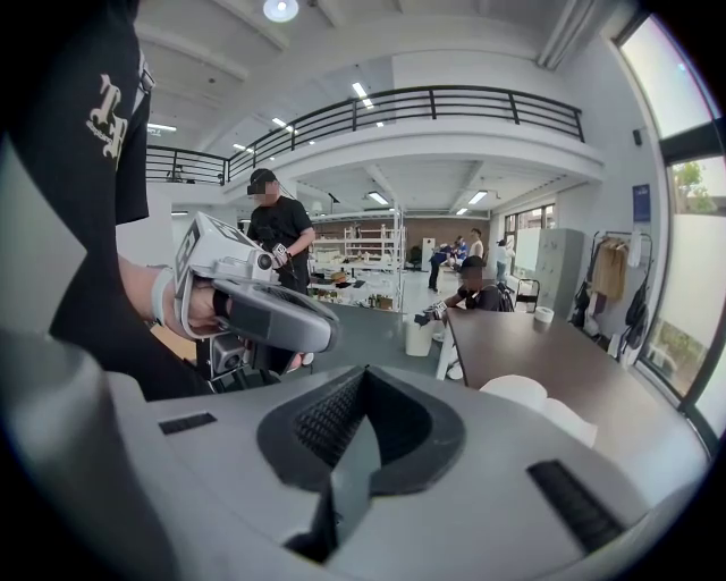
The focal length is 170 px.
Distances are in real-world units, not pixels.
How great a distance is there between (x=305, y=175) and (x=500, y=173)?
387.5 cm

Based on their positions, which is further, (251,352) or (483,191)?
(483,191)

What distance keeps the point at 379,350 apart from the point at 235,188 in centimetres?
499.6

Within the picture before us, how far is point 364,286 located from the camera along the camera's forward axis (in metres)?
3.142

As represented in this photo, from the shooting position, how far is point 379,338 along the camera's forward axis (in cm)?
207.4

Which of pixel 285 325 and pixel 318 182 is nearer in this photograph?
pixel 285 325

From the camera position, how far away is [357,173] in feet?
11.511

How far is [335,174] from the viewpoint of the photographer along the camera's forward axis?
11.642 ft

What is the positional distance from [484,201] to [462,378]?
5351 millimetres

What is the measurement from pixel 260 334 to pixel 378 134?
2.950 metres

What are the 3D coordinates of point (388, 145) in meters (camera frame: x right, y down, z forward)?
(0.356, -2.028, 2.110)

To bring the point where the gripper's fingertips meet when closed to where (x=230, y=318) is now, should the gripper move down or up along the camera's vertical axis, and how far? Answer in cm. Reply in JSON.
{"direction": "up", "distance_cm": 2.7}

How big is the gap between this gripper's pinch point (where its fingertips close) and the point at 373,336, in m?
2.114

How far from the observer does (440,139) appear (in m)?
1.835

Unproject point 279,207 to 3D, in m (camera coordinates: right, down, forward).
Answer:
(-0.719, -0.648, 1.296)

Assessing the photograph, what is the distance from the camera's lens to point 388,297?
119.52 inches

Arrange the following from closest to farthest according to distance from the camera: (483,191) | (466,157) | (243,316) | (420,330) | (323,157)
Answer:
(243,316), (420,330), (466,157), (323,157), (483,191)

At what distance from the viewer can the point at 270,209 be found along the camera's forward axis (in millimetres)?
1291

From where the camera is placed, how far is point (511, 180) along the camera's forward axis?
2.797 meters

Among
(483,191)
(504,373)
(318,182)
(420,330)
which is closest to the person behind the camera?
(504,373)

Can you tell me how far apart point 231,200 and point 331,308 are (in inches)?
157.07

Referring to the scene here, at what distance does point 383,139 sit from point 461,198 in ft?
10.507

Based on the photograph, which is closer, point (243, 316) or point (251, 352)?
point (243, 316)

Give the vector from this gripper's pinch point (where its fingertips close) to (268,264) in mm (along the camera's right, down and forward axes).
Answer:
(-96, -73, 62)

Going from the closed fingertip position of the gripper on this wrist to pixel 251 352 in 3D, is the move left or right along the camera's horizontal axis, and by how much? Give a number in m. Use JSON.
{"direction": "left", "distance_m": 0.103}

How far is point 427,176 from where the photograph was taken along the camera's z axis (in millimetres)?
3396

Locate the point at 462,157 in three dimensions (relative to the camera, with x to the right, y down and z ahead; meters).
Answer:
(1.390, -1.794, 1.905)
